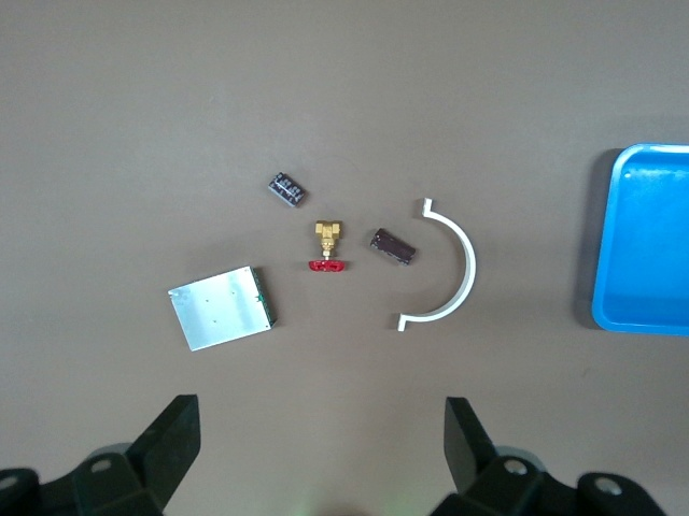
camera to pixel 373,189 distance pls
Answer in metres. Answer in JSON.
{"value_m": 0.611}

Estimate the camera's range to pixel 74,341. Answer in metres. Answer in JSON.
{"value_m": 0.672}

For this image, is pixel 191,290 less than 1 m away from the camera? Answer in JSON.
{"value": true}

Estimate depth: pixel 41,373. Answer in metres. Answer in JSON.
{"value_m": 0.683}

Let me know the depth of pixel 584,282. Answer in metres. Answer in JSON.
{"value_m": 0.617}

How far is pixel 44,243 from me, looking through this camera in metres? Answer in JSON.
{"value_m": 0.648}

